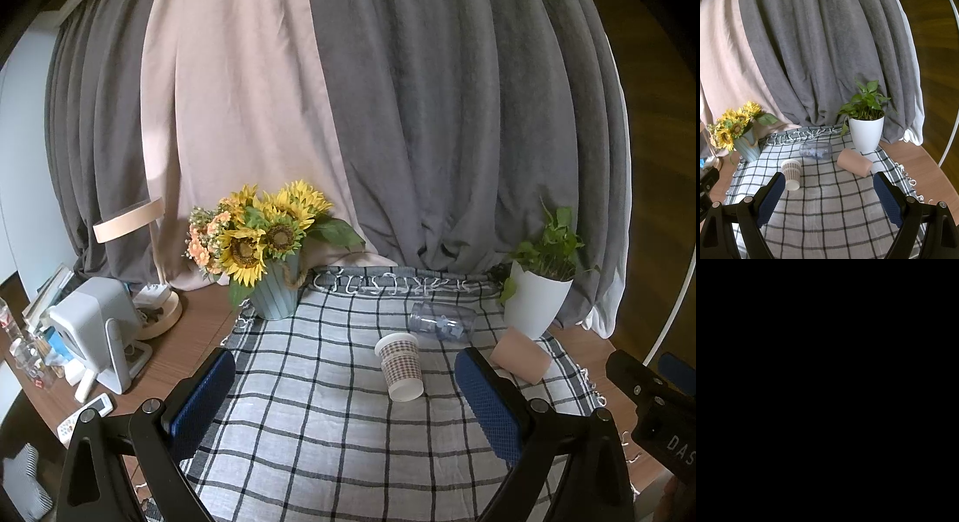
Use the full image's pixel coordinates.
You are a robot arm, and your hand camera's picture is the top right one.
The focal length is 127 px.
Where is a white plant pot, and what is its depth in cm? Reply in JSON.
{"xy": [866, 134], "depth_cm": 44.9}
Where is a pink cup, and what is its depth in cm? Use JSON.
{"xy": [854, 162], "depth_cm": 40.3}
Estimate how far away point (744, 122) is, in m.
0.431
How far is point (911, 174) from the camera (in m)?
0.376
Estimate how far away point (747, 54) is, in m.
0.429
